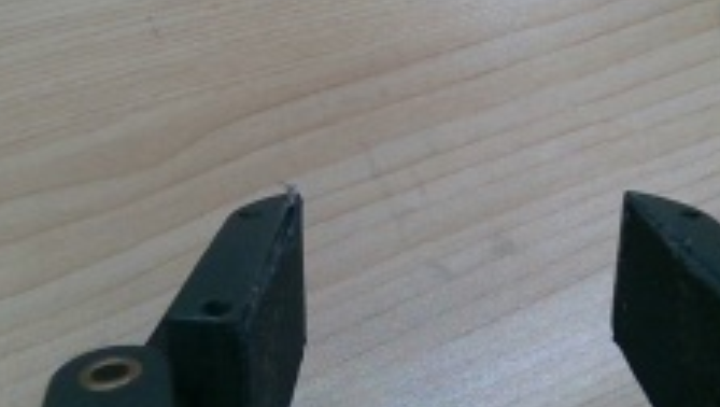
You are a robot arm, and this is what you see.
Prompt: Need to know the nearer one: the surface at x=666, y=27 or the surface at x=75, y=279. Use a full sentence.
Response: Between the surface at x=666, y=27 and the surface at x=75, y=279, the one closer to the camera is the surface at x=75, y=279.

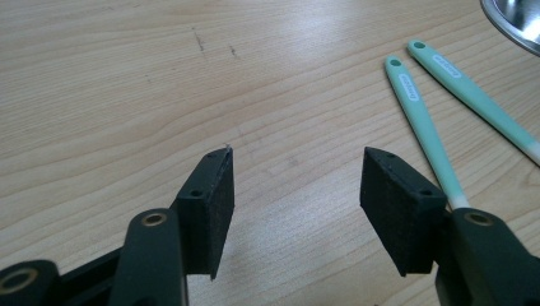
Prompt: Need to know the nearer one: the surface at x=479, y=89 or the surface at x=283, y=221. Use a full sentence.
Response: Between the surface at x=479, y=89 and the surface at x=283, y=221, the one closer to the camera is the surface at x=283, y=221.

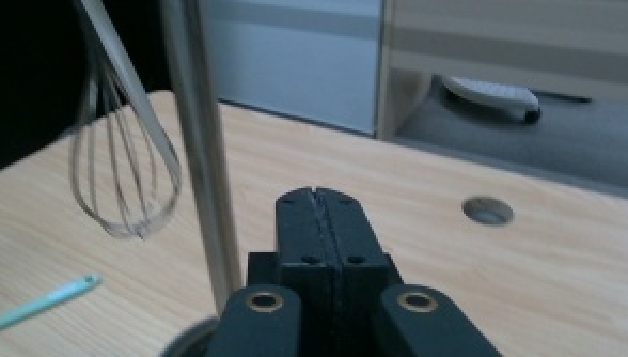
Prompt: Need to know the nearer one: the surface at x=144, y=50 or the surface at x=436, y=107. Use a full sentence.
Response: Between the surface at x=144, y=50 and the surface at x=436, y=107, the one closer to the camera is the surface at x=144, y=50.

